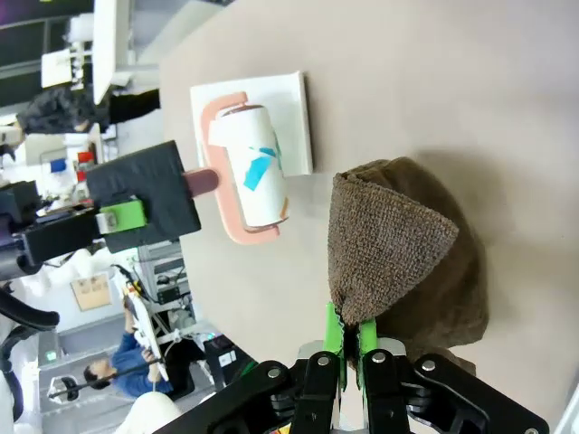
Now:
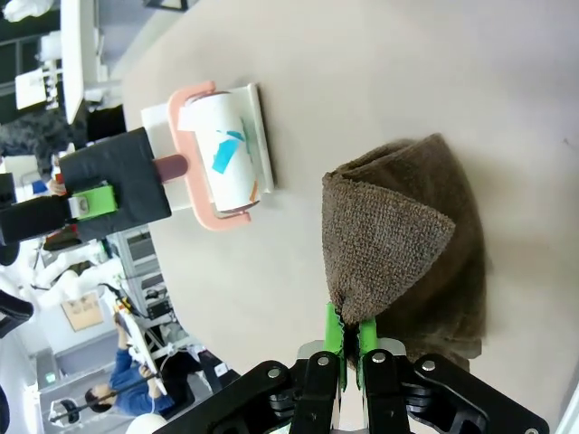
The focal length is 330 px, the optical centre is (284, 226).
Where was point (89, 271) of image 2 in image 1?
[102, 252]
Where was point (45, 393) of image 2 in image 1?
[45, 370]
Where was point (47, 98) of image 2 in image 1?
[72, 78]
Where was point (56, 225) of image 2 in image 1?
moved
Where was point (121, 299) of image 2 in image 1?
[132, 282]
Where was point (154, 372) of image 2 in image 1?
[157, 357]
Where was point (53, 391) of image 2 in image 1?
[53, 369]
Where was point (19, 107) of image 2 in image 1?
[44, 85]
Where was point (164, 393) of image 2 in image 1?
[165, 379]
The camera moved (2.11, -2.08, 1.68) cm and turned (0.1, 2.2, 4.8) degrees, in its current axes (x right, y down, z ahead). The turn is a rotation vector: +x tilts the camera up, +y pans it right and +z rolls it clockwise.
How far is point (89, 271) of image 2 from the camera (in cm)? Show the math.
Match in image 1: (102, 252)
Lens distortion: too large to triangulate
Depth by eye ~ 178.8 cm
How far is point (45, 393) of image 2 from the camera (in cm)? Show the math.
Match in image 1: (45, 370)
Lens distortion: too large to triangulate
Depth by eye ~ 325.7 cm
